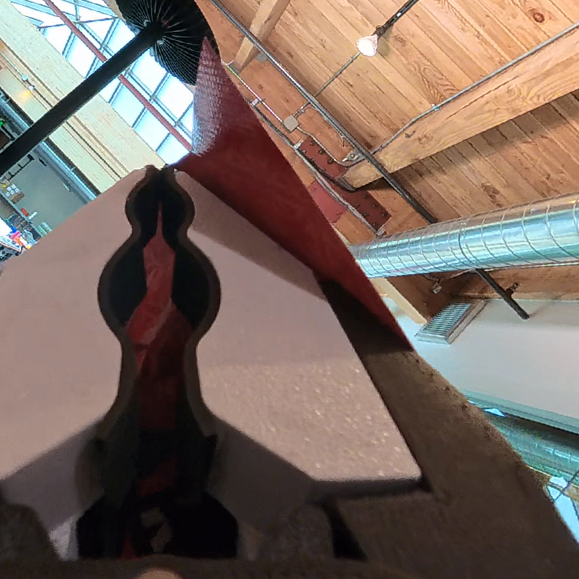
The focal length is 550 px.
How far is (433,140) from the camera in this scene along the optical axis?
327.3 cm

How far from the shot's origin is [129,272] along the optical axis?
9.8cm

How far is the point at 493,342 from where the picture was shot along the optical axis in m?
3.881

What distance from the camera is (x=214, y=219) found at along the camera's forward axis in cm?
10.8

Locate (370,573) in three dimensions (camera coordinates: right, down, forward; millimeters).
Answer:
(7, 26, 58)

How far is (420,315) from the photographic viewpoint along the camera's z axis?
462.7cm

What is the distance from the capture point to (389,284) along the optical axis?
4.575 metres

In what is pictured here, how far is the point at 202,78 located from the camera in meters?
0.111

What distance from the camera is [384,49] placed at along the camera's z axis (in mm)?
3356

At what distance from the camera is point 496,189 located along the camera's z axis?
3.765 m
